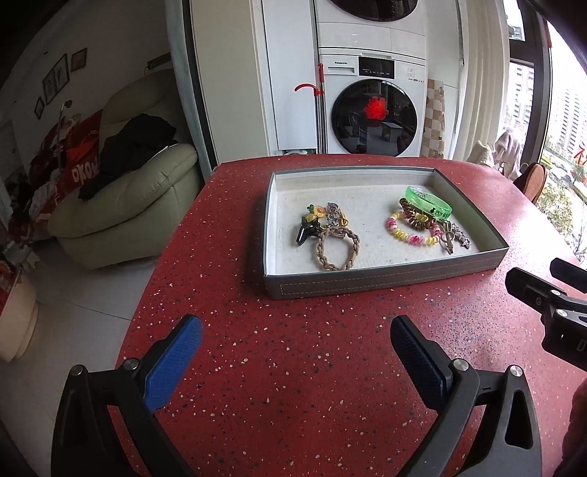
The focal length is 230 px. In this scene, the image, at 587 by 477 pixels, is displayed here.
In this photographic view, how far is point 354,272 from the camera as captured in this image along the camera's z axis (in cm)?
18.7

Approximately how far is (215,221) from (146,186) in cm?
61.3

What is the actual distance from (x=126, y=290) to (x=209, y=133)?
0.905 m

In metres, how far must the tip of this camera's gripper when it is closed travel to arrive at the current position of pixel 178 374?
0.076

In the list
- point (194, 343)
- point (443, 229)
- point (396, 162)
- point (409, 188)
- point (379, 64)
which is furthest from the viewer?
point (379, 64)

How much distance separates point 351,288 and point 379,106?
1.187 m

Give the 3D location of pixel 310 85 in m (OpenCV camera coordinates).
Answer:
(0.063, -0.716, 0.791)

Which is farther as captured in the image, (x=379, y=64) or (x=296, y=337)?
(x=379, y=64)

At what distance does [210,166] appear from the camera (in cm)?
101.5

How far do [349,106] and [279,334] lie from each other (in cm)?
120.4

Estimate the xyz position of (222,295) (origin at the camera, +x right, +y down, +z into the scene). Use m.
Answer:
(-0.077, 0.047, 0.225)

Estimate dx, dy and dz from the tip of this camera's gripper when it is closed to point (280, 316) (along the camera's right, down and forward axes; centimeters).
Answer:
(-1.4, 2.6, 7.1)

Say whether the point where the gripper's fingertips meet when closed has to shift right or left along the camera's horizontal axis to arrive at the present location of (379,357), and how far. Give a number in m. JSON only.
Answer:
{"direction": "right", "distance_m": 0.070}

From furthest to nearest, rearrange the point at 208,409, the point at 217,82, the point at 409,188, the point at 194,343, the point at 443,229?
the point at 217,82 > the point at 409,188 > the point at 443,229 > the point at 208,409 > the point at 194,343

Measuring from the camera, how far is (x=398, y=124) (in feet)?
3.396

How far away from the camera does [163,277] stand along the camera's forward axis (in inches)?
9.85

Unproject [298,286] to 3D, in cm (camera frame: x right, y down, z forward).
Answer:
(0.2, 3.1, 19.8)

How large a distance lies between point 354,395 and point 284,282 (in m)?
0.111

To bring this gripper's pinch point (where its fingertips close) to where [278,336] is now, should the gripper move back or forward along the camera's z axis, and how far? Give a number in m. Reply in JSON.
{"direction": "forward", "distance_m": 0.057}

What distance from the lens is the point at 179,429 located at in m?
0.124

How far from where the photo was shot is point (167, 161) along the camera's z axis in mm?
769

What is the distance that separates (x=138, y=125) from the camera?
861mm

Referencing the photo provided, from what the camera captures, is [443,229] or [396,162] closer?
[443,229]

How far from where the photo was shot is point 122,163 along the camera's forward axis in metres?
0.794

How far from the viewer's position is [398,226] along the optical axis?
0.271 m

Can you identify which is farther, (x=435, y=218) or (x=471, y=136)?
(x=471, y=136)

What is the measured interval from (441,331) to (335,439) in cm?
13.3
